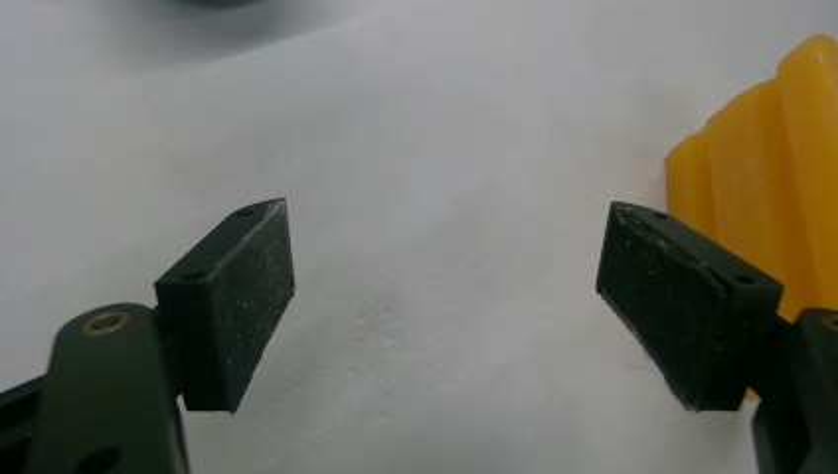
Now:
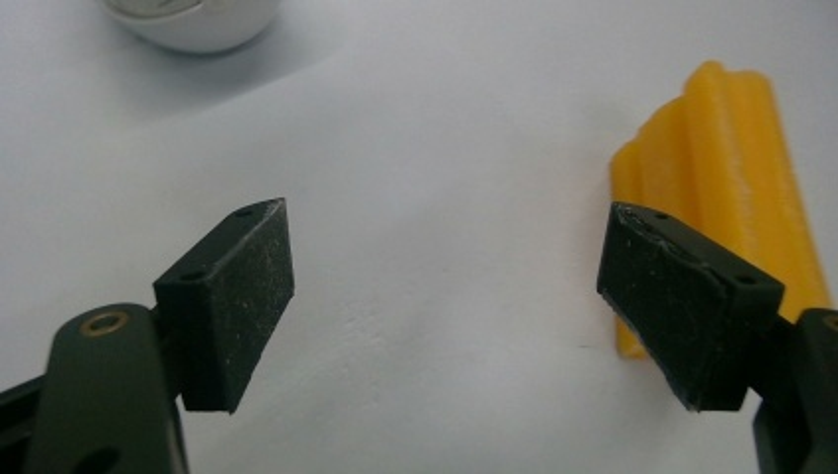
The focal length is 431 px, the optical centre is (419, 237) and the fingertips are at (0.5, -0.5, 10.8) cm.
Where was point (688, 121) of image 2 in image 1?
[784, 107]
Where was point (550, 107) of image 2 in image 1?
[600, 92]
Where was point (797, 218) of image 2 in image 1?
out of view
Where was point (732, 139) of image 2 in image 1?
out of view
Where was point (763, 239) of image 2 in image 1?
out of view
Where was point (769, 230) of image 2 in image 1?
out of view
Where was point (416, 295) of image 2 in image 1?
[438, 293]
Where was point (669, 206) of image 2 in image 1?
[754, 207]
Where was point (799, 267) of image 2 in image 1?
out of view
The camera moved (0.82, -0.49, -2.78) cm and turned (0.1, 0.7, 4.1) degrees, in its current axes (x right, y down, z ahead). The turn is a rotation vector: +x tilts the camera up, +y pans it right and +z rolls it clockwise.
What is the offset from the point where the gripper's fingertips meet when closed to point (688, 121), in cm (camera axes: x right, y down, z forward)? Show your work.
In image 1: (784, 107)
Lens distortion: small
With the camera's turn undone = (784, 107) rotated by (-0.1, -0.7, -4.1) degrees = (765, 84)
Shift in x = 765 - 688 = 77 px
Pixels from centre = 765 - 419 = 346 px
Depth = (focal length * move right - pixels from centre * move ahead) / shift = (431 * 0.82 - 346 * (-2.78)) / 77 = (353.42 - (-961.88)) / 77 = 1315.3 / 77 = 17.1 cm
Right of the camera: about 10.8 cm
Down from the camera: about -4.7 cm
From the fingertips = (right, down, depth) - fingertips = (10.8, -4.7, 17.1) - (0.5, -0.5, 10.8) = (10.3, -4.2, 6.3) cm
Would closing now pinch that exact spot? no
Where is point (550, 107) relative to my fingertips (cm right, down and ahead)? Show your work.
In image 1: (600, 92)
Lens distortion: small
With the camera's turn undone = (600, 92) rotated by (-0.1, -0.7, -4.1) degrees = (583, 81)
Shift in x = 583 - 550 = 33 px
Pixels from centre = 583 - 419 = 164 px
Depth = (focal length * move right - pixels from centre * move ahead) / shift = (431 * 0.82 - 164 * (-2.78)) / 33 = (353.42 - (-455.92)) / 33 = 809.34 / 33 = 24.5 cm
Right of the camera = (x - centre x) * depth / focal length = (550 - 419) * 24.5 / 431 = 7.4 cm
Down from the camera = (y - centre y) * depth / focal length = (107 - 237) * 24.5 / 431 = -7.4 cm
From the fingertips = (right, down, depth) - fingertips = (7.4, -7.4, 24.5) - (0.5, -0.5, 10.8) = (6.9, -6.9, 13.7) cm
Would closing now pinch that exact spot? no
